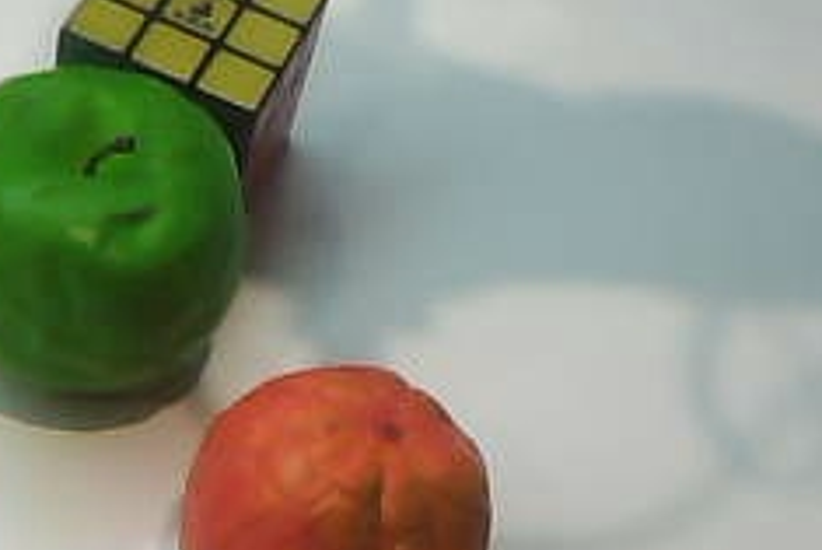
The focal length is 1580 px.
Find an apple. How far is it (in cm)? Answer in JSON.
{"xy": [341, 492], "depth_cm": 33.5}
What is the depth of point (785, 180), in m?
0.521
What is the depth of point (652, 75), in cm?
53.8
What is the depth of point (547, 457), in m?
0.439
